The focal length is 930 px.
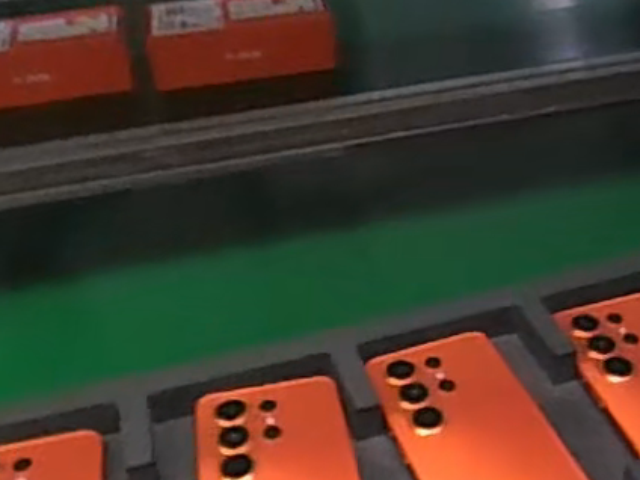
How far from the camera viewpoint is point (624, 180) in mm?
2066

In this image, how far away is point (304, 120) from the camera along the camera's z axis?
891 mm

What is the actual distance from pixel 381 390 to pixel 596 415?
0.118m

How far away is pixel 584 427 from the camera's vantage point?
49.2cm

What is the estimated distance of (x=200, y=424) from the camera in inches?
19.67

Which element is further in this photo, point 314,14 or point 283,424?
point 314,14

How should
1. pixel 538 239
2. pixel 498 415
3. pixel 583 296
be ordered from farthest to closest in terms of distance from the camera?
pixel 538 239 → pixel 583 296 → pixel 498 415

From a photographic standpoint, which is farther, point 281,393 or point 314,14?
point 314,14

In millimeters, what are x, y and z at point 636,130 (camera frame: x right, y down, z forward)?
(693, -241, 1980)

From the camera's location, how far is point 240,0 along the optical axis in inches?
38.75

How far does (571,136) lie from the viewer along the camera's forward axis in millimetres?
2198

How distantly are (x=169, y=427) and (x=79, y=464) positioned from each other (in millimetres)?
48

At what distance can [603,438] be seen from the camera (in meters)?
0.481

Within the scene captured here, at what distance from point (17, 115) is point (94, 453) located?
1.835 ft

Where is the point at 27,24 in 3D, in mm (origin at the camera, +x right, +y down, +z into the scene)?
(-289, -214, 966)

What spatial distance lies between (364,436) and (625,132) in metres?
1.704

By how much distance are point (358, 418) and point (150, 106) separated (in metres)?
0.564

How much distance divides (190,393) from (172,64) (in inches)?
20.36

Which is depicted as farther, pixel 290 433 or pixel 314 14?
pixel 314 14

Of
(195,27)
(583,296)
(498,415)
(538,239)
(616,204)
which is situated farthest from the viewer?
(538,239)

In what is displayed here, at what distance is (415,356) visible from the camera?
52.5cm

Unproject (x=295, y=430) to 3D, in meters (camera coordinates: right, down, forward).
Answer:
(-0.013, 0.100, 0.490)

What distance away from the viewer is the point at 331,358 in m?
0.516
